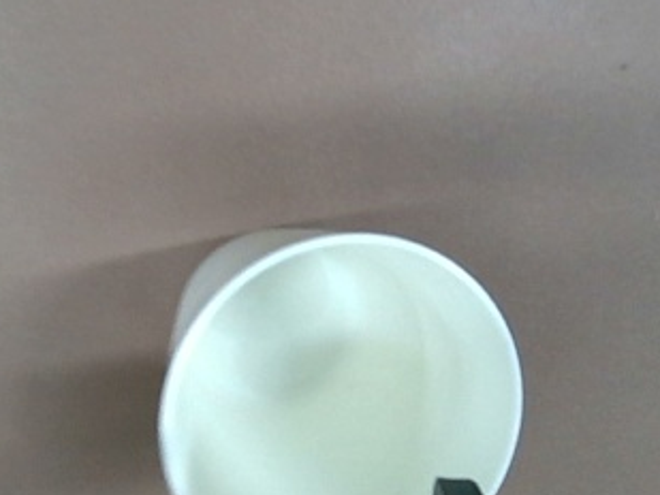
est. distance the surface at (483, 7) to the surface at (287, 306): 10.7 cm
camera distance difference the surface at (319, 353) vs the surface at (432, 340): 3.8 cm
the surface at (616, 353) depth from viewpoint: 28.2 cm
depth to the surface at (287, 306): 24.7 cm
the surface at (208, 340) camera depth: 24.2 cm
